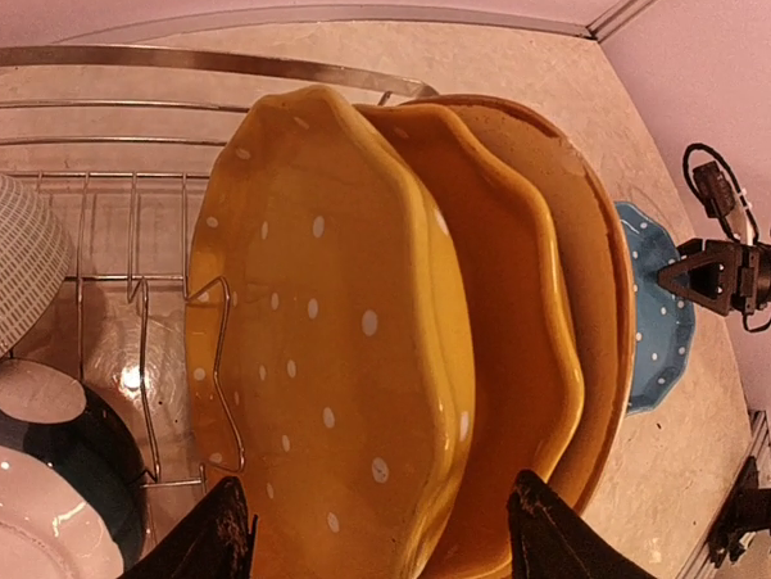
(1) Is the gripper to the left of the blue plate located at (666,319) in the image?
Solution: Yep
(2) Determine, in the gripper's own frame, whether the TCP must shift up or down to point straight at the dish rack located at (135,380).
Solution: down
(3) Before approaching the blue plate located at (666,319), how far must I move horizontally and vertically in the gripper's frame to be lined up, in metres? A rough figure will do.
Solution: 0.29 to the right and 0.12 down
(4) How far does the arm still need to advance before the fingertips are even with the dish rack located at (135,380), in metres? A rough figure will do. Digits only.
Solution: 0.12
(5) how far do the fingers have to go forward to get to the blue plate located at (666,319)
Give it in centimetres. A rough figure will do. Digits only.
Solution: 26
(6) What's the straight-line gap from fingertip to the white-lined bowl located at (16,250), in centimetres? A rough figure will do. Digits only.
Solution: 15
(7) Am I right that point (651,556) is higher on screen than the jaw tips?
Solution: Nope
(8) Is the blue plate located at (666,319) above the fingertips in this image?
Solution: Yep
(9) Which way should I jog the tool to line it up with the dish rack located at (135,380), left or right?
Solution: left
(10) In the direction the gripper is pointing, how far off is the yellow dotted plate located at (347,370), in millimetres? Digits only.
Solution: 29
